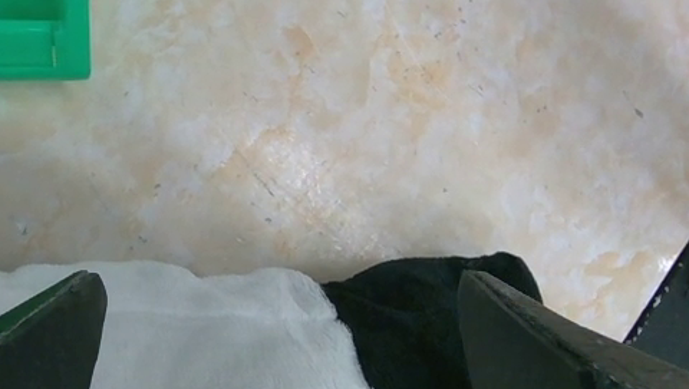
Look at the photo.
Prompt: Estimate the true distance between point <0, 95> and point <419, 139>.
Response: 0.23 m

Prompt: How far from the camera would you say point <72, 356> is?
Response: 0.12 m

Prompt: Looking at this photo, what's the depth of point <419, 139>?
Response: 0.37 m

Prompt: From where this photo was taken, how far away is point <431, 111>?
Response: 0.37 m

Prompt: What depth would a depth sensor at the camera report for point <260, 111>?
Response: 0.33 m

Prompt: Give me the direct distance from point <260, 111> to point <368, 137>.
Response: 0.06 m

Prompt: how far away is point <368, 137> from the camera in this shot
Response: 0.36 m

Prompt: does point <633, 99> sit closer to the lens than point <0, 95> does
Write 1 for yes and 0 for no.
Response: 0

